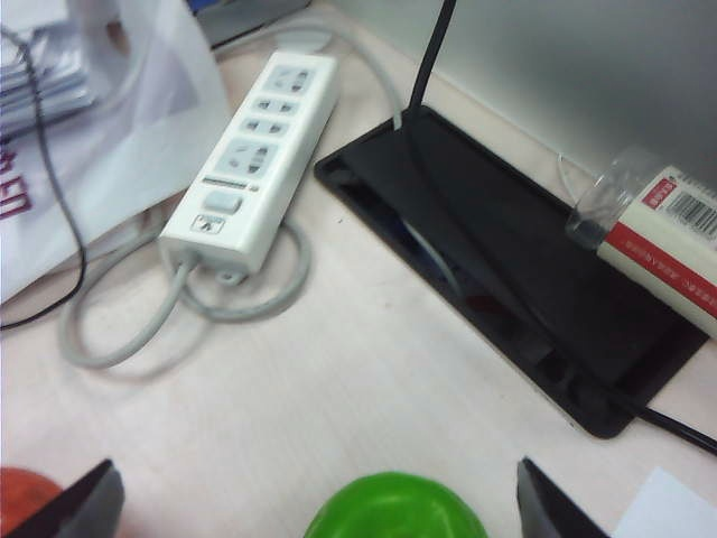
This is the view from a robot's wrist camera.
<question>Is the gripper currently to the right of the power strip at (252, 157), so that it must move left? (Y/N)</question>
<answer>Y</answer>
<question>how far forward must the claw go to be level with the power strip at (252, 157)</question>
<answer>26.4 centimetres</answer>
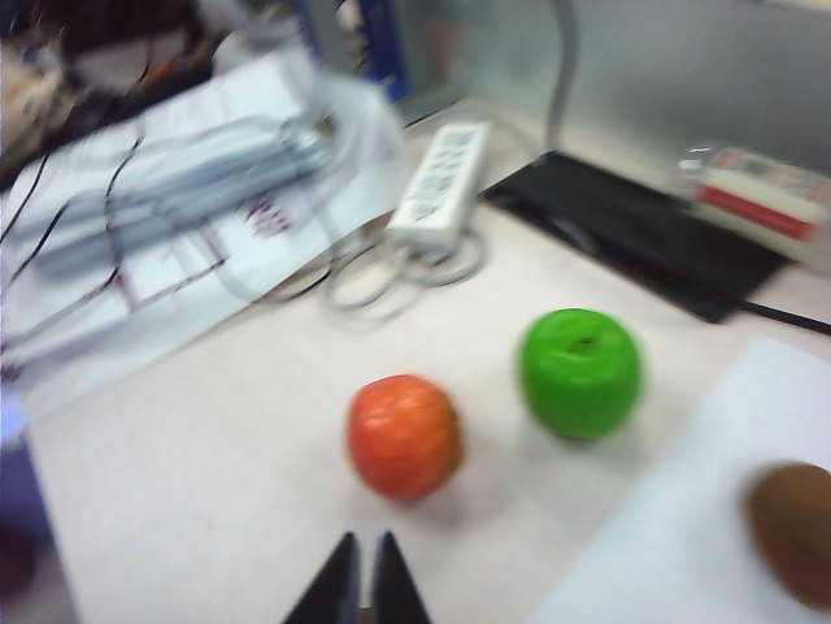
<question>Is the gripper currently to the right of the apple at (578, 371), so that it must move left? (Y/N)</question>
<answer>N</answer>
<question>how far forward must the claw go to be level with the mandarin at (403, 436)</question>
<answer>18.2 centimetres</answer>
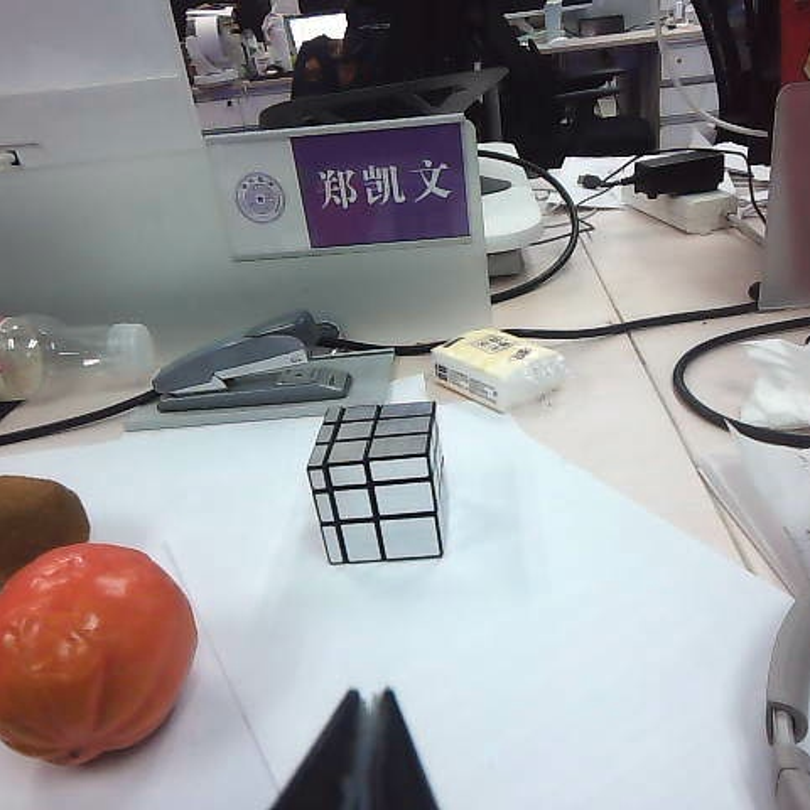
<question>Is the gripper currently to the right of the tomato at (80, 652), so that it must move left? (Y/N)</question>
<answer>Y</answer>
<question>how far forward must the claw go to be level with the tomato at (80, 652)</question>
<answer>11.1 centimetres</answer>
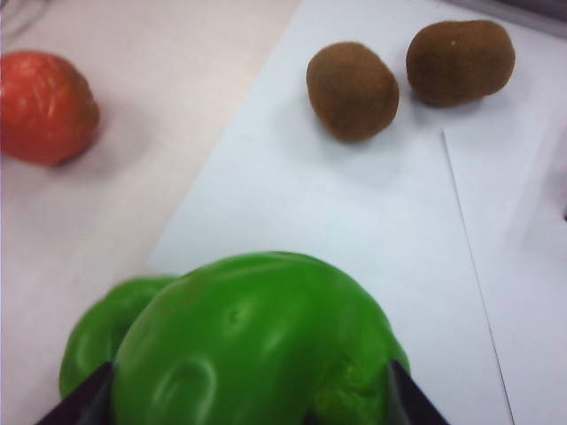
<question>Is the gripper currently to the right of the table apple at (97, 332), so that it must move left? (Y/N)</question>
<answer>Y</answer>
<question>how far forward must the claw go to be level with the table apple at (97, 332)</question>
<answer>6.2 centimetres</answer>
